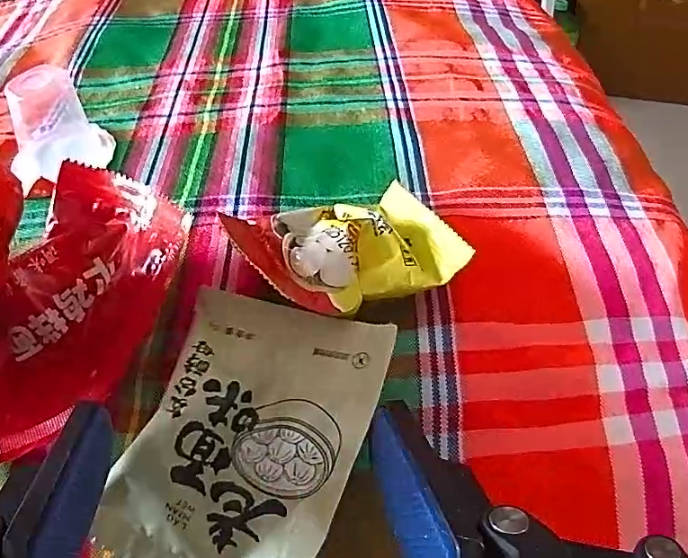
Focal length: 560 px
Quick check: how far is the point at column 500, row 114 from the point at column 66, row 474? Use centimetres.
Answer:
Approximately 20.5 cm.
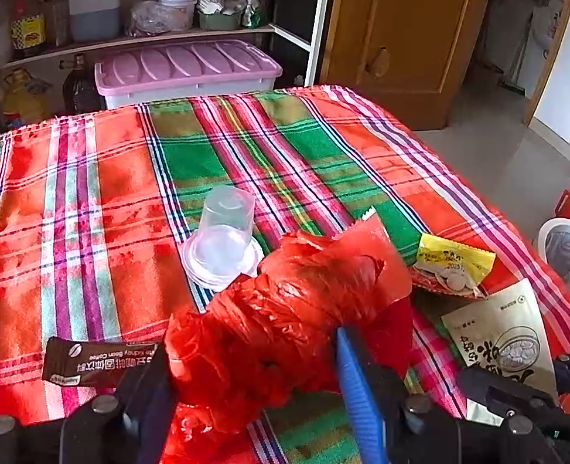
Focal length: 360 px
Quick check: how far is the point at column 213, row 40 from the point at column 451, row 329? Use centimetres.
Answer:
Approximately 123.3 cm.
